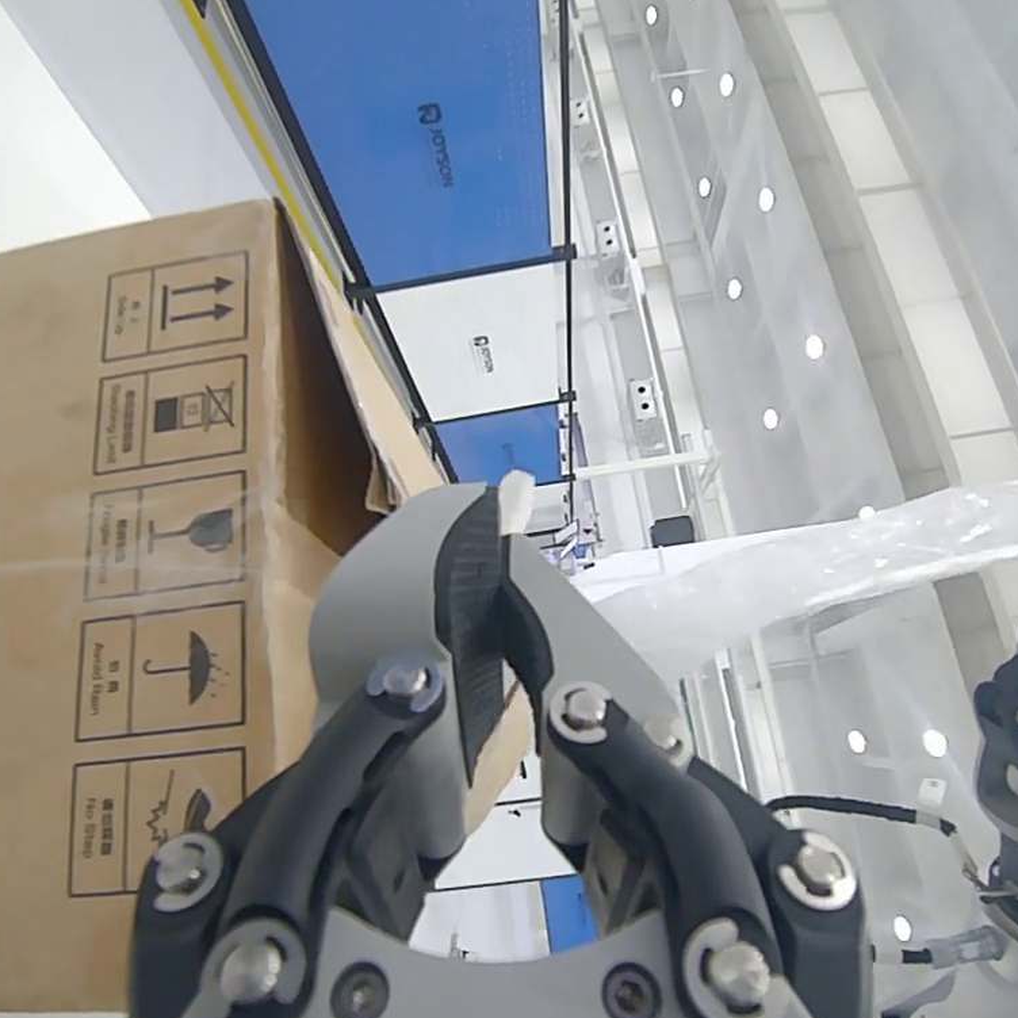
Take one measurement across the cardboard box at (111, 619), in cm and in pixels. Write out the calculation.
Real span ≈ 23.0 cm
Edge pixels: (74, 1008), (150, 223)
Span in the image = √((150 − 74)² + (1008 − 223)²) = 789 px
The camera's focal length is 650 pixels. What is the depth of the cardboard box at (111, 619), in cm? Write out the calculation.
Distance = focal length × real span ÷ span in the image = 650 × 23.0 ÷ 789 = 18.9 cm
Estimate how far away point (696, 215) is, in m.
7.172
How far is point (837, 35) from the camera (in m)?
5.613
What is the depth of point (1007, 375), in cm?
507.2
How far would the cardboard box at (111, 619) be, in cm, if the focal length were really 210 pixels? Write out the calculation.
Distance = focal length × real span ÷ span in the image = 210 × 23.0 ÷ 789 = 6.1 cm
